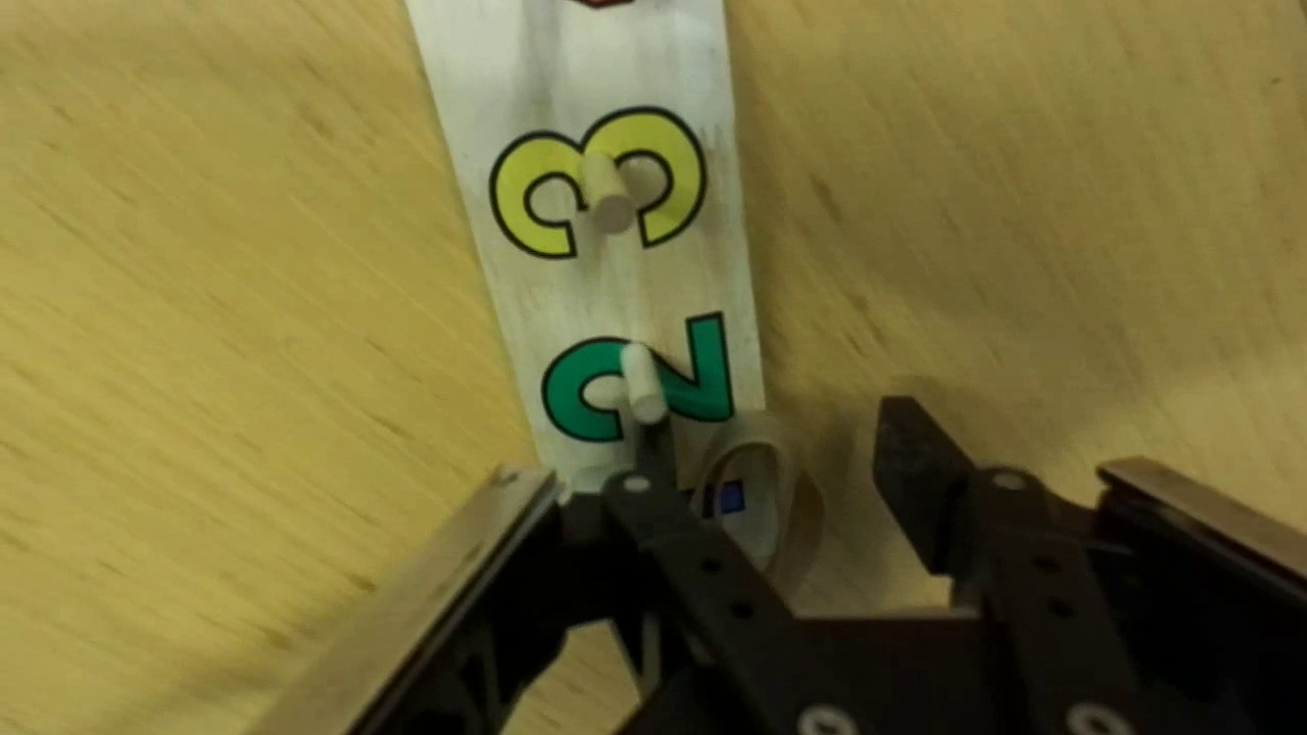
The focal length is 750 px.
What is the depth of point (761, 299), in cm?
17.0
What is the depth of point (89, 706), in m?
0.207
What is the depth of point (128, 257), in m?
0.150
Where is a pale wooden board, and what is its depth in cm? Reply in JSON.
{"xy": [542, 64], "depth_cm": 13.9}
